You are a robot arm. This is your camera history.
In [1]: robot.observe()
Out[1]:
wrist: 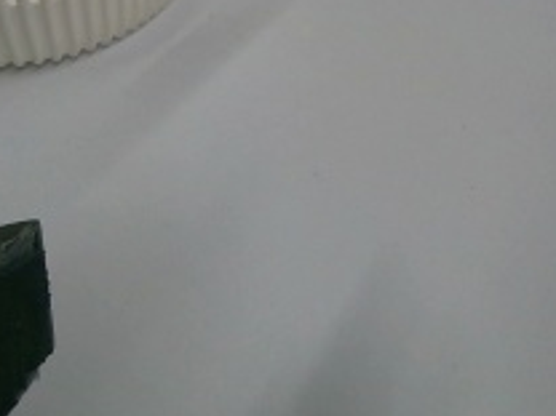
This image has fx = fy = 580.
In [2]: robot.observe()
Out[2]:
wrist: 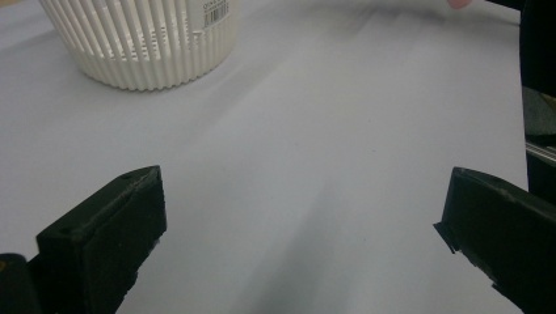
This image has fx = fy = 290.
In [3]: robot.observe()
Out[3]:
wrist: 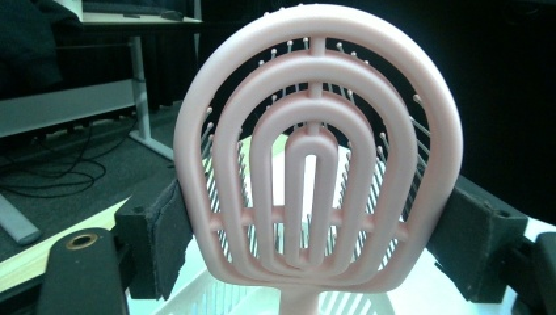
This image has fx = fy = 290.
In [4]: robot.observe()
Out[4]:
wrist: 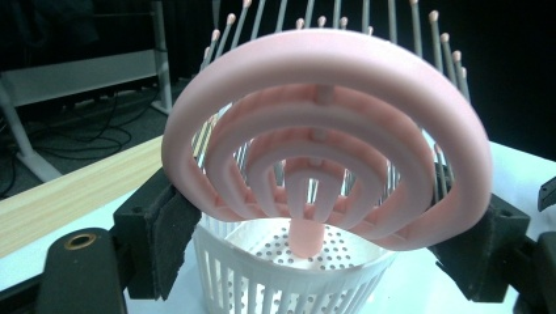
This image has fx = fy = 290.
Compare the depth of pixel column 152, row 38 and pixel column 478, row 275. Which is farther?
pixel column 152, row 38
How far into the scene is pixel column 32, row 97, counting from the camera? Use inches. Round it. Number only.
49
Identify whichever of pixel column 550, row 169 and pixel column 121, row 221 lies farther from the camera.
pixel column 550, row 169
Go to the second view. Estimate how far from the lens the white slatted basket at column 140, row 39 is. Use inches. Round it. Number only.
8
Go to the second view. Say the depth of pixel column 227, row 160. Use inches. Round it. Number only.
8
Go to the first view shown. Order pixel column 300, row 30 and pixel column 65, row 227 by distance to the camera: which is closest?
pixel column 65, row 227
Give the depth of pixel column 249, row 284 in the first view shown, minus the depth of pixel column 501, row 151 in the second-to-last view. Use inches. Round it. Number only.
-35
